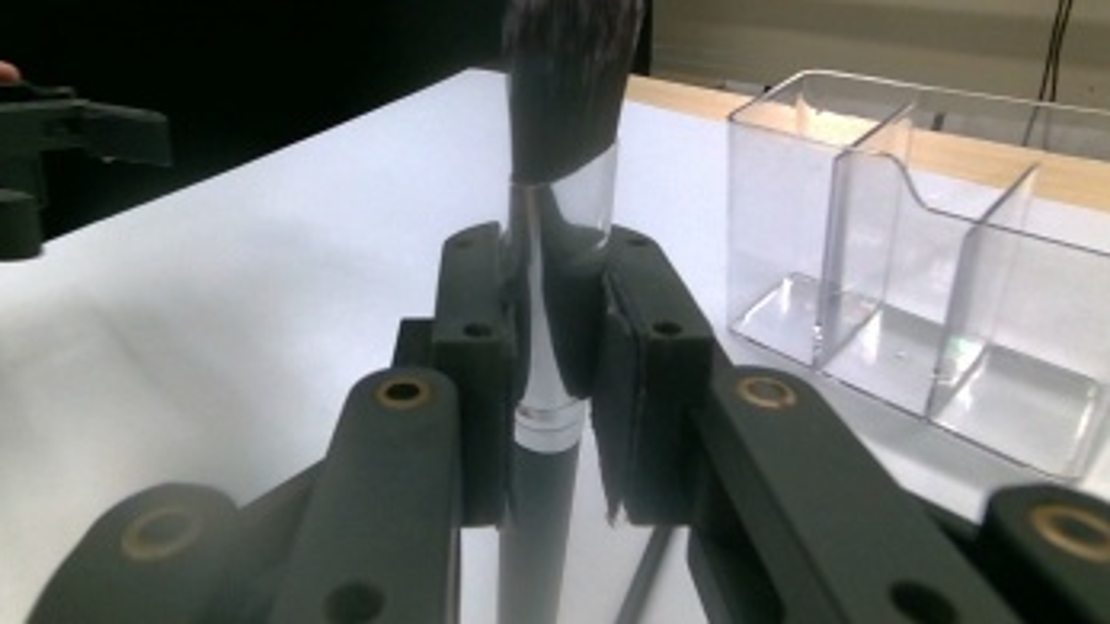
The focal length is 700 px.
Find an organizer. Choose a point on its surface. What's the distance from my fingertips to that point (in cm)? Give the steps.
Where the fingertips would meet: pixel (539, 291), depth ~ 11.2 cm
Organizer: pixel (945, 248), depth ~ 21.1 cm
Forward = object depth - fingertip depth = 21.1 - 11.2 = 9.9 cm
Right of the fingertips ~ 13.3 cm
Down from the fingertips ~ -0.6 cm
Distance = sqrt(forward**2 + right**2 + down**2) = sqrt(9.9**2 + 13.3**2 + (-0.6)**2) = 16.6 cm
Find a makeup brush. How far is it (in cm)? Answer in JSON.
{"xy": [574, 17], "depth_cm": 7.2}
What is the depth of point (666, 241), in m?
0.372
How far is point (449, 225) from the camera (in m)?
0.424
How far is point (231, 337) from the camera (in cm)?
36.0
